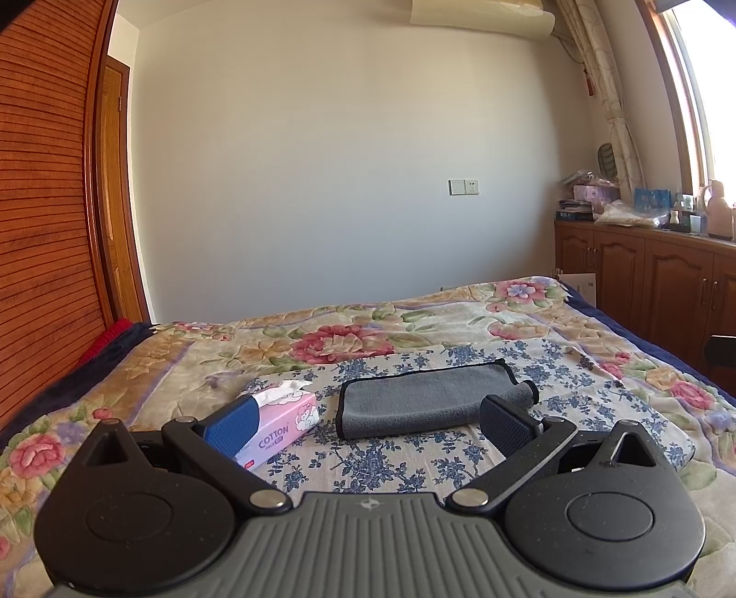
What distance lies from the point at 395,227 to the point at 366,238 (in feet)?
0.54

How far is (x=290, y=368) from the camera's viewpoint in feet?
2.35

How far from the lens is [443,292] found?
3.700ft

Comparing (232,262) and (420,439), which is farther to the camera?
(232,262)

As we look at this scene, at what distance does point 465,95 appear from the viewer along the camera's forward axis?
1568 mm

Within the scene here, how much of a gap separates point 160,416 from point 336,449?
37.6 cm

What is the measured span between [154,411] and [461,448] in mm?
561

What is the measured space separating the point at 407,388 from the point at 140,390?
22.09 inches

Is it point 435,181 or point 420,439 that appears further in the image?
point 435,181

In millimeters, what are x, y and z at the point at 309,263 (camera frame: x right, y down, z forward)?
(-331, -291, 1791)

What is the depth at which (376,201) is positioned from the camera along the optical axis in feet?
5.65

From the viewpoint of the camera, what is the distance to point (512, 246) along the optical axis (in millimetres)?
1824

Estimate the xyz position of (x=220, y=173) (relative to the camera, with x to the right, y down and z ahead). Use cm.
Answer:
(-82.0, -78.7, 160.6)

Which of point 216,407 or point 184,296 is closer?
point 216,407

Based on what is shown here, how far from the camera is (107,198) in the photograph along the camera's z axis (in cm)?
134.7

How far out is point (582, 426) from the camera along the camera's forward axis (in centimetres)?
39.0

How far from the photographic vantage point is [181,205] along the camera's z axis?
64.28 inches
